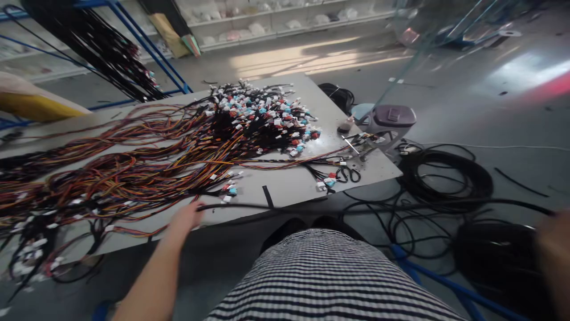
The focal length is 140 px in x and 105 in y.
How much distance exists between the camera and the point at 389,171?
634 mm

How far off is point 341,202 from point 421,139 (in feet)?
4.366

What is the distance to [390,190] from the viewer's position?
1324 mm

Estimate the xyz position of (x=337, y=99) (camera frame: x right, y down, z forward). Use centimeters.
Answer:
(68.5, -96.3, 163.5)

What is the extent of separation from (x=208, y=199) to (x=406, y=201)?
162.3 cm

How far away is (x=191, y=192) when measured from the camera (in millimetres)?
647

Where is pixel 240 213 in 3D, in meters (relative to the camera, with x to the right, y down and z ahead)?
(-0.164, 0.294, 0.608)

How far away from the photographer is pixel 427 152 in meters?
1.408

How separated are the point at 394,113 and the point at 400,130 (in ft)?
0.666

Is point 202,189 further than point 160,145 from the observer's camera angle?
No

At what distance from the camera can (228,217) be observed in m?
0.611

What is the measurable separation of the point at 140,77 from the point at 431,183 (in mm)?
3006

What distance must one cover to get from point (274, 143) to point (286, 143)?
63 mm

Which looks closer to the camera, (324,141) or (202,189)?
(202,189)

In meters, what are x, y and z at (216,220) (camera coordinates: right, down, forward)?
(-0.273, 0.341, 0.619)

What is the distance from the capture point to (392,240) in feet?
3.731

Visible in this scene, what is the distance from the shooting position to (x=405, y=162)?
1.425m

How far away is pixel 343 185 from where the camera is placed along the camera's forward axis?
2.040 feet

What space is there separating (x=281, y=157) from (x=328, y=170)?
239 millimetres

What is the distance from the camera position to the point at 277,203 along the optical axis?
607mm

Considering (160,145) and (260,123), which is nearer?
(260,123)
